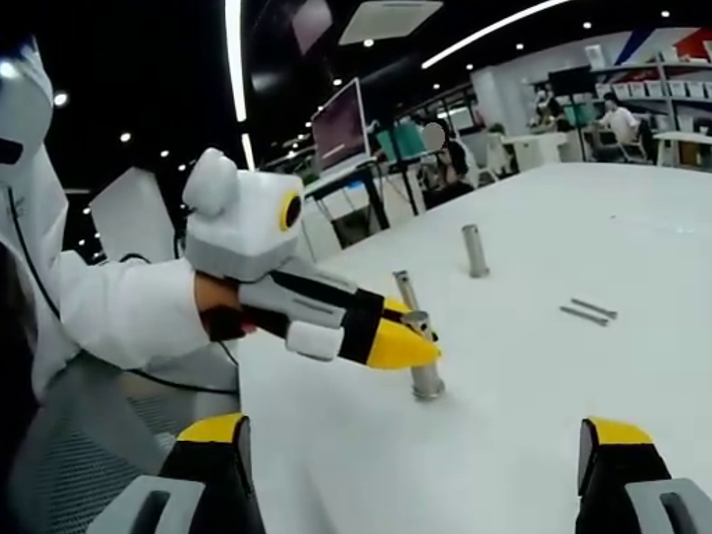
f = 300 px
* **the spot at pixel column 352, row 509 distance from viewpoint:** 0.137 m
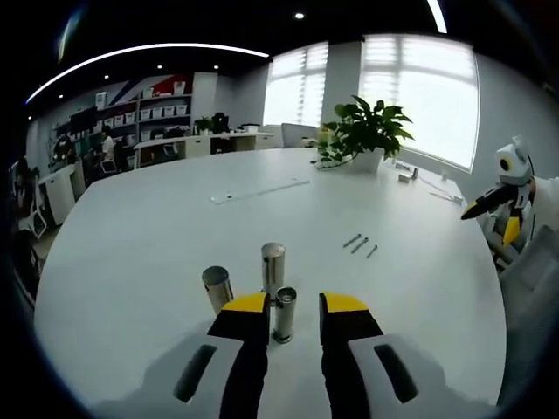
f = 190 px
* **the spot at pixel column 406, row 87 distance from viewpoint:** 1.644 m
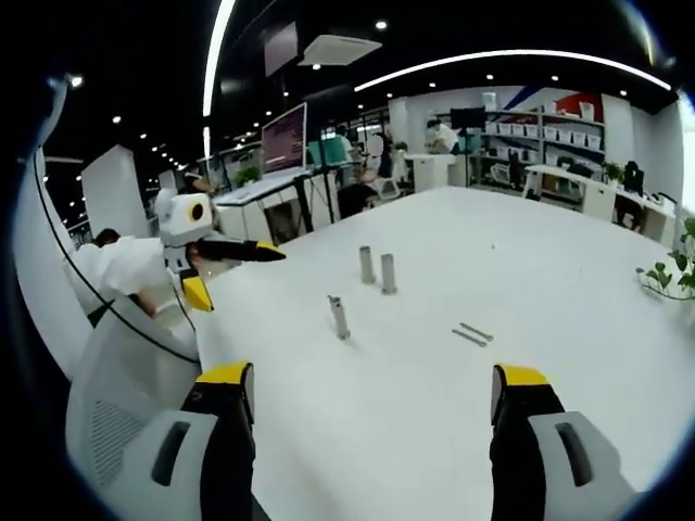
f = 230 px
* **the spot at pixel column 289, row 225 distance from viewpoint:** 2.438 m
